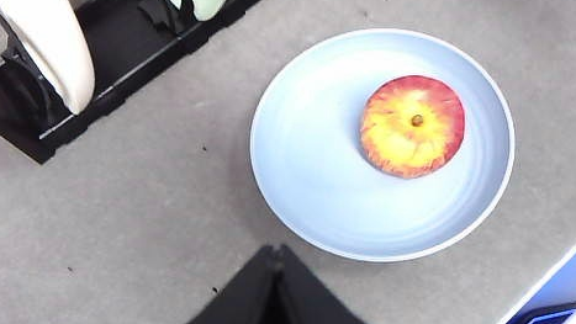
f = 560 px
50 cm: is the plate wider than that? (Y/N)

N

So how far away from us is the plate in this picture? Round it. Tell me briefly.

About 45 cm from the camera.

